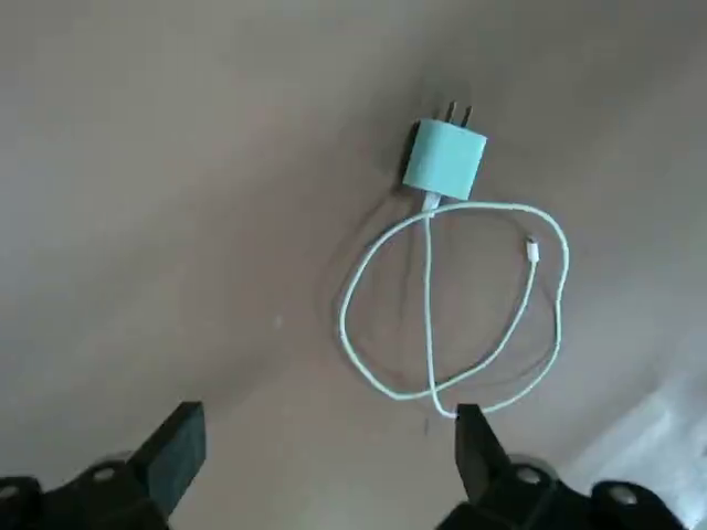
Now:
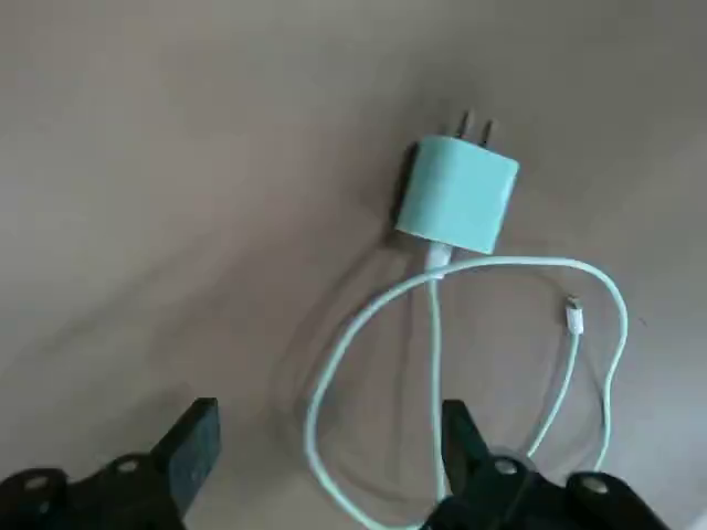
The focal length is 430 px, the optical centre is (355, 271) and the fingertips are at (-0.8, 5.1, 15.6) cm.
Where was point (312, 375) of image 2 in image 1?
[344, 283]
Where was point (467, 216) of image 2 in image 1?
[451, 174]
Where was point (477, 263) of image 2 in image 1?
[459, 206]
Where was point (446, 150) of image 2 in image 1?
[437, 129]
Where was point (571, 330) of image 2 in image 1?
[530, 259]
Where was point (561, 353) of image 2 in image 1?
[522, 277]
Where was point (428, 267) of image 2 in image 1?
[424, 209]
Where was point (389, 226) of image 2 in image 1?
[398, 181]
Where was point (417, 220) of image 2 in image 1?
[417, 177]
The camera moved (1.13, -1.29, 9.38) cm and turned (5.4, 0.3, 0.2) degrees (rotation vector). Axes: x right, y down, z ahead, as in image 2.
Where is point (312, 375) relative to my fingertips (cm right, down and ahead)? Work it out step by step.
Same point in image 1: (344, 283)
Lens distortion: small
Corrected for the turn = (344, 283) rotated by (-5.4, -0.3, -0.2) degrees = (342, 324)
Parallax in y = 324 − 375 = -51 px
Pixels from centre = 324 − 271 = 53 px
Depth = (focal length × move down − pixels from centre × move ahead) ÷ parallax = (430 × (-1.29) − 53 × 9.38) ÷ (-51) = (-554.7 − 497.14) ÷ (-51) = -1051.84 ÷ (-51) = 20.6 cm
Right of the camera = (x − centre x) × depth ÷ focal length = (312 − 355) × 20.6 ÷ 430 = -2.1 cm
Down from the camera = (y − centre y) × depth ÷ focal length = (375 − 271) × 20.6 ÷ 430 = 5.0 cm
From the fingertips = (right, down, depth) − fingertips = (-2.1, 5.0, 20.6) − (-0.8, 5.1, 15.6) = (-1.3, -0.1, 5.0) cm
Between the fingers? no
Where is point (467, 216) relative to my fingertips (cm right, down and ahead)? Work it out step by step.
Same point in image 1: (451, 174)
Lens distortion: small
Corrected for the turn = (451, 174) rotated by (-5.4, -0.3, -0.2) degrees = (447, 216)
Parallax in x = 447 − 467 = -20 px
Pixels from centre = 447 − 355 = 92 px
Depth = (focal length × move right − pixels from centre × move ahead) ÷ parallax = (430 × 1.13 − 92 × 9.38) ÷ (-20) = (485.9 − 862.96) ÷ (-20) = -377.06 ÷ (-20) = 18.9 cm
Right of the camera = (x − centre x) × depth ÷ focal length = (467 − 355) × 18.9 ÷ 430 = 4.9 cm
Down from the camera = (y − centre y) × depth ÷ focal length = (216 − 271) × 18.9 ÷ 430 = -2.4 cm
From the fingertips = (right, down, depth) − fingertips = (4.9, -2.4, 18.9) − (-0.8, 5.1, 15.6) = (5.7, -7.5, 3.3) cm
Between the fingers? no
